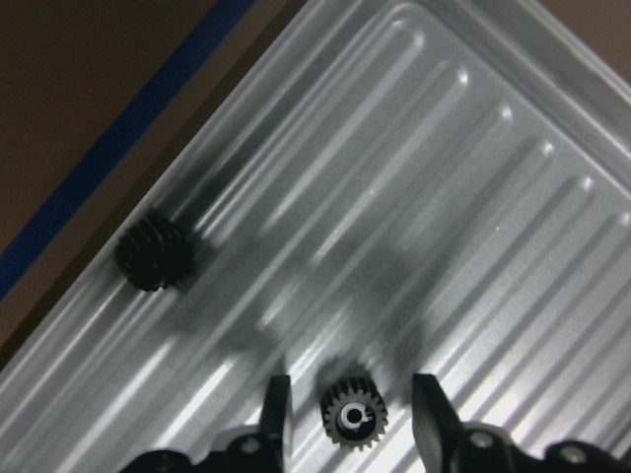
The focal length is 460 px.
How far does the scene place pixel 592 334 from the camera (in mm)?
165

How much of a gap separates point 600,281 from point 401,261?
7.3 cm

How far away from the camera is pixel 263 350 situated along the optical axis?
16.1cm

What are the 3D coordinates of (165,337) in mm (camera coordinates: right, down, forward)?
(-53, 35, 159)

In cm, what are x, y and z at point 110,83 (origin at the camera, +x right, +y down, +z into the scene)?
(-7.1, -5.3, 15.7)

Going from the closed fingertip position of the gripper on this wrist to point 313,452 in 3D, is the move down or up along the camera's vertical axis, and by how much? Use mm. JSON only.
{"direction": "down", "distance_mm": 19}

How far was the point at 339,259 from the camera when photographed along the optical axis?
16.1cm

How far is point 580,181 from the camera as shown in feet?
0.534

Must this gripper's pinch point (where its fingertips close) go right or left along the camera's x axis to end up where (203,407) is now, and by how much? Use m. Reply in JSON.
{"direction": "left", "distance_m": 0.052}

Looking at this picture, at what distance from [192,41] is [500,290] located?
5.44 inches

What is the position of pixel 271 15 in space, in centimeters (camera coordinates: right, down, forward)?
(-1.6, -7.6, 15.8)

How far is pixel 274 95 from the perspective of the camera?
157 mm

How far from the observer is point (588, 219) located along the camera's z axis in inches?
6.43

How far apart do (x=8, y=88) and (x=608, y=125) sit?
209 mm

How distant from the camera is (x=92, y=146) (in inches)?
6.22

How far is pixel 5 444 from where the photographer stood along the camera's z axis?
15.8 cm

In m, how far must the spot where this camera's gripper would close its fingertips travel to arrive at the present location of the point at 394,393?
0.016

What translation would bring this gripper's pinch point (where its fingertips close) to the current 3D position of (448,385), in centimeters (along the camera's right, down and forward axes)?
(3.5, -0.4, 0.3)

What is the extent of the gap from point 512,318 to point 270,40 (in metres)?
0.129

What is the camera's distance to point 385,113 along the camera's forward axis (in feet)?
0.523

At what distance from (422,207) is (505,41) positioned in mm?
64

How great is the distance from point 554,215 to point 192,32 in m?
0.142
